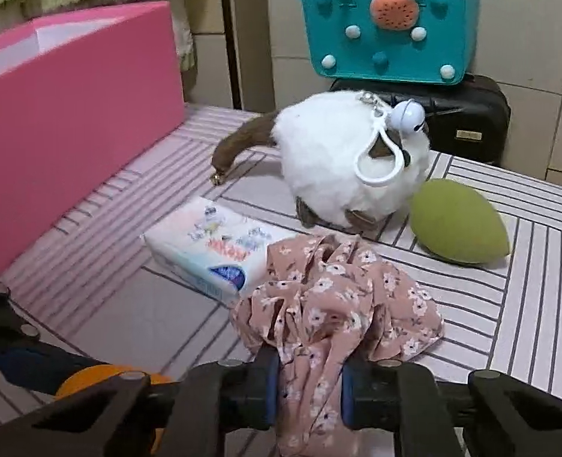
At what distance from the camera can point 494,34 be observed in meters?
0.81

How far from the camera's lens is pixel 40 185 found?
0.26 metres

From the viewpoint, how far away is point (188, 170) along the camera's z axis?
1.055ft

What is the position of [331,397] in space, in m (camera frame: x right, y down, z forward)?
(0.013, 0.045, 0.113)

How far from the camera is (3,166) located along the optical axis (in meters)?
0.23

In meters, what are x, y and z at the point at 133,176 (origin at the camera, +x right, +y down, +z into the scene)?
(-0.111, -0.040, 0.323)

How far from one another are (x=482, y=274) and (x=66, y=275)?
229mm

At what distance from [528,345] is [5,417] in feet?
0.79

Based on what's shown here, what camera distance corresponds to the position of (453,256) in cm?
21.9

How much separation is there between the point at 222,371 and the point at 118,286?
0.15 m

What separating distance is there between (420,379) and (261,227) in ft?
0.46

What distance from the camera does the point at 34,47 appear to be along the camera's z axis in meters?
0.41

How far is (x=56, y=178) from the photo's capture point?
0.891 ft

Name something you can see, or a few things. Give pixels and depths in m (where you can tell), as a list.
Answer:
- pink box (14, 141): 0.233 m
- teal handbag (388, 27): 0.707 m
- tissue pack (212, 249): 0.213 m
- white plush toy (345, 164): 0.221 m
- orange sponge (98, 378)
- pink floral cloth (338, 302): 0.124 m

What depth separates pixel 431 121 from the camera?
76.0 cm

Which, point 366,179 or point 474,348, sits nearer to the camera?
point 474,348

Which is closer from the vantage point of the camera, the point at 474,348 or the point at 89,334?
the point at 474,348

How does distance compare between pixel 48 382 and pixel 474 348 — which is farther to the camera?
pixel 474 348
